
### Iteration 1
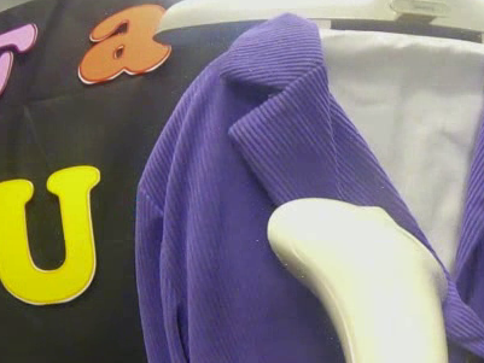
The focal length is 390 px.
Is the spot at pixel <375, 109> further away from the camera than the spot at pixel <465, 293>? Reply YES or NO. YES
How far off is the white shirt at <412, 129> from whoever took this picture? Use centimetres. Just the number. 23.1
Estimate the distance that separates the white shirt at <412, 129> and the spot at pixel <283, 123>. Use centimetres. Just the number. 8.6

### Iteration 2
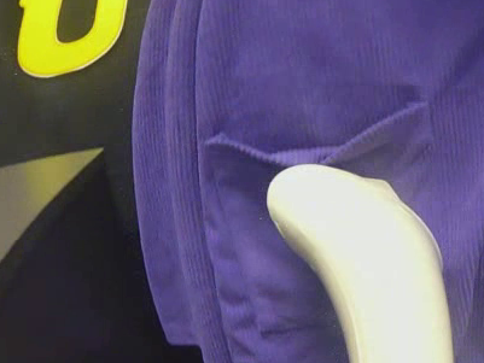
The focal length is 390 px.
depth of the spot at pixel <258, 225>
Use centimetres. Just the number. 23.8
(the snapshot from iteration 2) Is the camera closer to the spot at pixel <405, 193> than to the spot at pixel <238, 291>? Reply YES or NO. YES

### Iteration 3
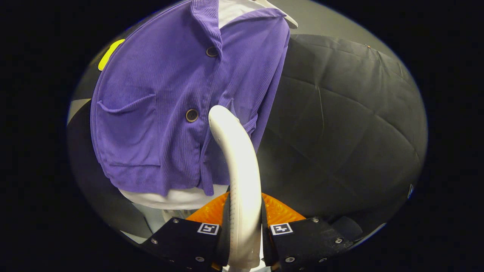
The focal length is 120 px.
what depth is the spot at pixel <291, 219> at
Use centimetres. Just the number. 7.1
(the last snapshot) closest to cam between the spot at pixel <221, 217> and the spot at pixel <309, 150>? spot at pixel <221, 217>
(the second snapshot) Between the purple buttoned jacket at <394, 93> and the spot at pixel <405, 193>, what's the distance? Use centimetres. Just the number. 6.9
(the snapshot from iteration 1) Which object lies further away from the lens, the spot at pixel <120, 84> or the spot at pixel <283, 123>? spot at pixel <120, 84>
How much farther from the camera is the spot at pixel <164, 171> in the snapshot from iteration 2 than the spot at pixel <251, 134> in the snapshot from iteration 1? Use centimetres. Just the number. 4.6
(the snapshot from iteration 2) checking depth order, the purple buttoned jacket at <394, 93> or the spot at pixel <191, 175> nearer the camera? purple buttoned jacket at <394, 93>
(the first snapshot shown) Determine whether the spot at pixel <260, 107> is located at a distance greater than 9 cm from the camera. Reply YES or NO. YES
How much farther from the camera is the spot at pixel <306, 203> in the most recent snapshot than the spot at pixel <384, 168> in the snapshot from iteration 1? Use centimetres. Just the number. 21.9
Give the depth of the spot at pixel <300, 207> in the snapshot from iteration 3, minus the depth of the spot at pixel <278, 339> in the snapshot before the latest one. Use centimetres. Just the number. 21.9
